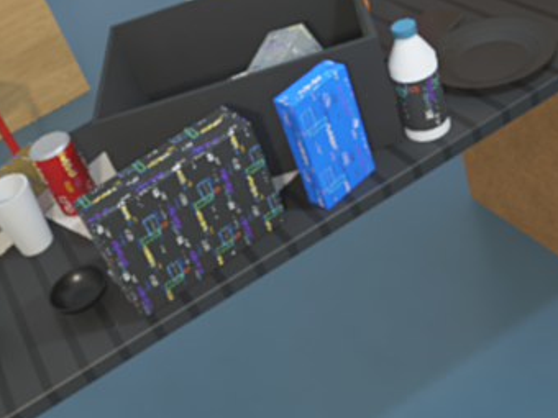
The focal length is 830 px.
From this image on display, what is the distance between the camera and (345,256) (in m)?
2.07

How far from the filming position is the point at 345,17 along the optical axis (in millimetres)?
1364

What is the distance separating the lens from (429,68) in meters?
1.09

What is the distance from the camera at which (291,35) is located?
4.131 ft

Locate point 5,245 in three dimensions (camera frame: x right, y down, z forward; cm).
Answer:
(-41.9, 5.6, 125.4)

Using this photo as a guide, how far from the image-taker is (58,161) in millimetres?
1198

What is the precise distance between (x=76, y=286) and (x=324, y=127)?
0.40 metres

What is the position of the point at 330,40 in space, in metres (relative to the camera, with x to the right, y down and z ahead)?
(0.086, -0.282, 1.389)

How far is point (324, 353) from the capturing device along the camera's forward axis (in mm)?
1860

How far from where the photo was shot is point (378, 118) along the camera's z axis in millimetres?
1146

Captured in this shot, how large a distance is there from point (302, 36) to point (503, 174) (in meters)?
0.80

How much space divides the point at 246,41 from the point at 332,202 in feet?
1.30

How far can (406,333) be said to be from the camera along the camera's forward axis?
1.84 meters
